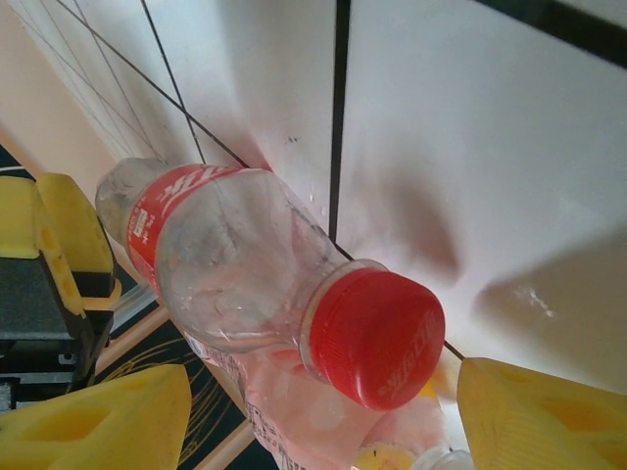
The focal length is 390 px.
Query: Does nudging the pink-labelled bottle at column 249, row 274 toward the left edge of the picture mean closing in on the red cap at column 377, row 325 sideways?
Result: No.
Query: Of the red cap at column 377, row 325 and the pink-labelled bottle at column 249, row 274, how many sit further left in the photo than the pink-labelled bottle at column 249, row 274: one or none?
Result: None.
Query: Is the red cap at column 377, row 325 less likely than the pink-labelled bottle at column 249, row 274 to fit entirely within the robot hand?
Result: No.
